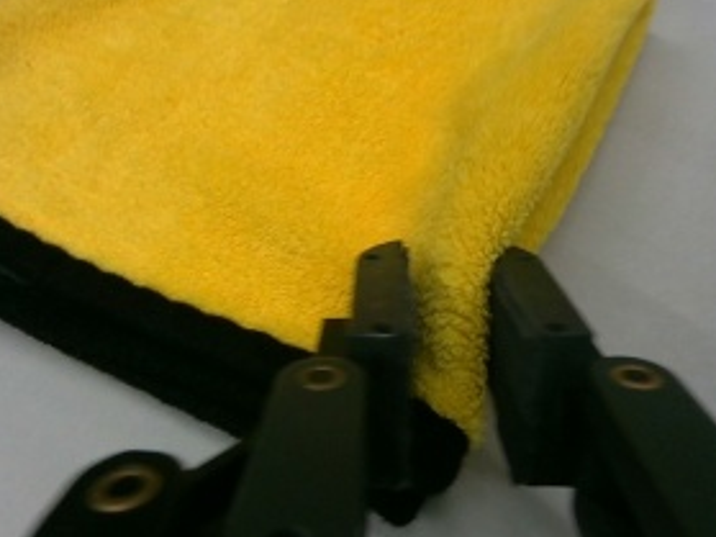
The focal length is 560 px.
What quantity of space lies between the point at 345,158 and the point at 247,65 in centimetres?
5.2

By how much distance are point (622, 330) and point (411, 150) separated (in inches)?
2.33

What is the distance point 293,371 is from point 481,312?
0.03 metres

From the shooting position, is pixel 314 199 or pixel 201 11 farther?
pixel 201 11

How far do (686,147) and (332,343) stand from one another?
107 mm

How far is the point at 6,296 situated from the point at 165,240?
0.126 ft

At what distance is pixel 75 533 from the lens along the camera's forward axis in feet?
0.17

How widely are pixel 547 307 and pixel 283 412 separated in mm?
38

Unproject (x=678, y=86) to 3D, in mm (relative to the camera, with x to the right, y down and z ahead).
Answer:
(85, -48, 141)

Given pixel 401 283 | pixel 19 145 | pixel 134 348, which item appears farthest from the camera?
pixel 19 145

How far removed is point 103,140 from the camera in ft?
0.48

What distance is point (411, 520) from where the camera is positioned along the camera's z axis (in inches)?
3.86

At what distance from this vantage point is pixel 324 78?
14.0 centimetres

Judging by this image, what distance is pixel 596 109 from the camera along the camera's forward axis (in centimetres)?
13.2

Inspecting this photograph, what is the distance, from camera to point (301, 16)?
15.9 cm

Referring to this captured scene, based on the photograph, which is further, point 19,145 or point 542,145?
point 19,145

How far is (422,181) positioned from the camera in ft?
0.35

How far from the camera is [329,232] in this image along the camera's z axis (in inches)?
4.25

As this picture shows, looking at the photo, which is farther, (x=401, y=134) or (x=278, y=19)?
(x=278, y=19)

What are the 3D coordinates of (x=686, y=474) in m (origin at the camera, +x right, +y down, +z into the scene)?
(0.031, 0.019, 0.051)

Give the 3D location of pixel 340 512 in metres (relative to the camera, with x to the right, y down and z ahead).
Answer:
(-0.001, 0.021, 0.049)

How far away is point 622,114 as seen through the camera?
0.14 metres

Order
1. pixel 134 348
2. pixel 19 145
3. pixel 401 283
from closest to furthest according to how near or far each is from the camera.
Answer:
pixel 401 283, pixel 134 348, pixel 19 145
